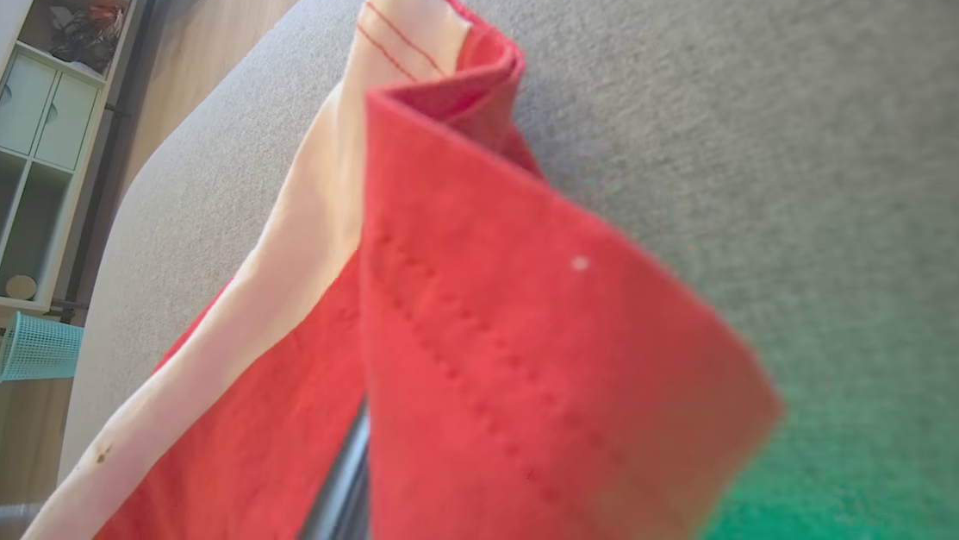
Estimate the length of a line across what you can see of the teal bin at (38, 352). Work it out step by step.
Real span ~ 21.5 cm
Opposite edges: (33, 380), (45, 318)
Apparent span = sqrt((45 - 33)**2 + (380 - 318)**2) = 63 px
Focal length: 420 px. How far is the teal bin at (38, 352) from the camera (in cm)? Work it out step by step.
Depth = focal length * real span / apparent span = 420 * 21.5 / 63 = 143.3 cm
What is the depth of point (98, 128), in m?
1.768
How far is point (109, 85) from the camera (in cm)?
182.0
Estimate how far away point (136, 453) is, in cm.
13.2
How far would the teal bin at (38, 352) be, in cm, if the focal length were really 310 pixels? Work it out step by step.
Depth = focal length * real span / apparent span = 310 * 21.5 / 63 = 105.8 cm
